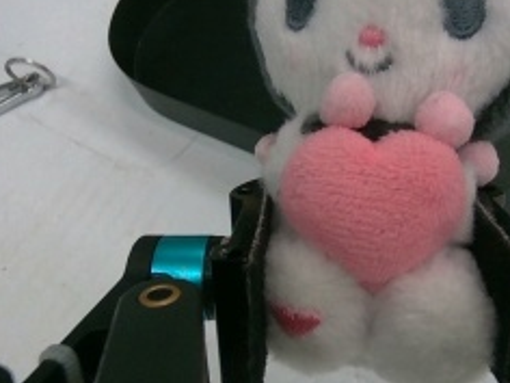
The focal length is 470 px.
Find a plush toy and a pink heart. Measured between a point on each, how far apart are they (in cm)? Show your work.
Plush toy: pixel (409, 29), depth ~ 7.5 cm
Pink heart: pixel (372, 195), depth ~ 7.5 cm
Offset in the image plane ~ 2.7 cm
Depth offset = 7.5 - 7.5 = 0.0 cm
Distance = sqrt(offset in the image plane**2 + depth offset**2) = sqrt(2.7**2 + 0.0**2) = 2.7 cm
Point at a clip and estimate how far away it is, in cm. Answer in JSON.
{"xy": [29, 85], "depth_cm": 31.9}
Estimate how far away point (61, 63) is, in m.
0.333
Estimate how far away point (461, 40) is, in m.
0.076
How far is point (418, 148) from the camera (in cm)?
7.7
